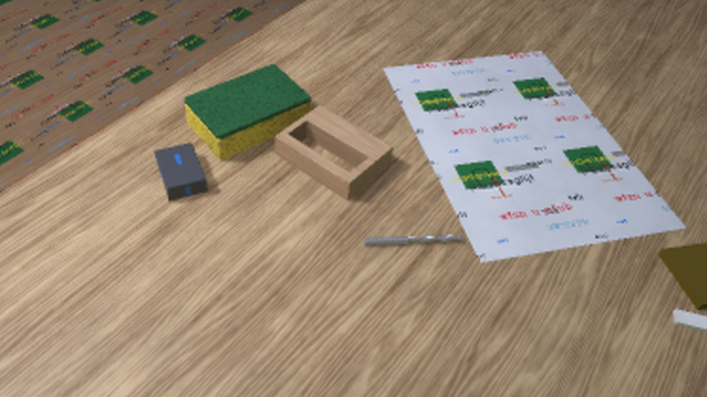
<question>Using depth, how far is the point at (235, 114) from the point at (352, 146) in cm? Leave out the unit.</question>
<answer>12.3</answer>
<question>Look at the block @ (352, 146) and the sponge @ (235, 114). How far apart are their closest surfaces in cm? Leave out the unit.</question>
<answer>0.6</answer>
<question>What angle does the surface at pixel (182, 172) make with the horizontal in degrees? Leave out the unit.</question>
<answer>1</answer>
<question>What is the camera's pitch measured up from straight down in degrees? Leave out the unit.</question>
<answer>43</answer>
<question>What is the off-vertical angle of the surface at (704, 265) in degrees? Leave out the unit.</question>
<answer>90</answer>
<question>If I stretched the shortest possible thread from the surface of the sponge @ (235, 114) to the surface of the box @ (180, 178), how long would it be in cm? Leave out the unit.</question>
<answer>1.8</answer>
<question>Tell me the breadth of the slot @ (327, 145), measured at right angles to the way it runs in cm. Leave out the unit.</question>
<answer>2.9</answer>
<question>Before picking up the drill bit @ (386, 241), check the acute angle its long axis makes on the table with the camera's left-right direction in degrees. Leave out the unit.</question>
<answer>7</answer>
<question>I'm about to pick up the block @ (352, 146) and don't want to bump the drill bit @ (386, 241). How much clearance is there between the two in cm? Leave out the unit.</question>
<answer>5.1</answer>
